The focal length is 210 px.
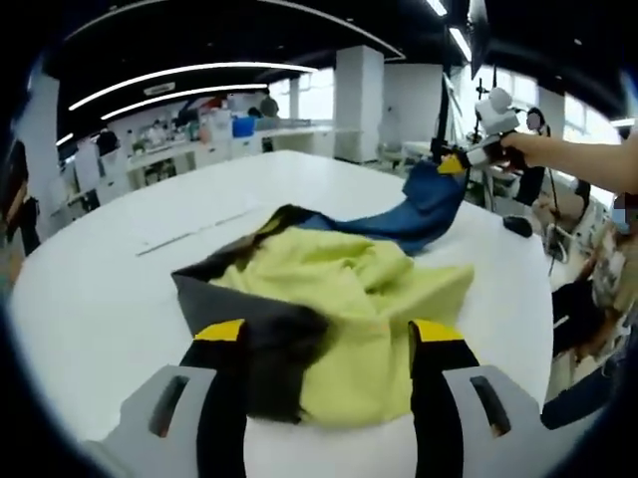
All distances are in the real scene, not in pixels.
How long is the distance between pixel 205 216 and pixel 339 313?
0.36 metres

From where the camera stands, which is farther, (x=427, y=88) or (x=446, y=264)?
(x=427, y=88)

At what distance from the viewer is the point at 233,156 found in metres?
2.02

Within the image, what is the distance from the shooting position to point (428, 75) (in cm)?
297.0

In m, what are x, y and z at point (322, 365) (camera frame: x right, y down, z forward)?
(-0.004, 0.104, 0.145)

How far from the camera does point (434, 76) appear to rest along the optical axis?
114.04 inches

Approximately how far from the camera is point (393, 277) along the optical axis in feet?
0.76

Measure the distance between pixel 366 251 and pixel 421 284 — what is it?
0.09 metres

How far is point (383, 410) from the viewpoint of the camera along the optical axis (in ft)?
0.38

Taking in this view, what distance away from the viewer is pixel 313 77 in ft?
13.80

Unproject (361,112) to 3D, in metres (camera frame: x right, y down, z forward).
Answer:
(0.609, -2.250, 3.389)

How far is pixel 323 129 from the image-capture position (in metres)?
2.84

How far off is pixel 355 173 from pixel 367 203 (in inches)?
9.43

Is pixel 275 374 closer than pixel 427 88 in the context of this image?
Yes

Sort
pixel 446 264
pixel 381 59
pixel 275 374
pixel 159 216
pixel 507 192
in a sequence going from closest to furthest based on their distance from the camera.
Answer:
pixel 275 374 < pixel 446 264 < pixel 159 216 < pixel 507 192 < pixel 381 59

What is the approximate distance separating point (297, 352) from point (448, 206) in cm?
32.3

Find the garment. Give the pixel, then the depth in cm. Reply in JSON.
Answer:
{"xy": [339, 300], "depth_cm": 19.1}

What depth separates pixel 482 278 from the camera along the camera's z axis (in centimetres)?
24.6
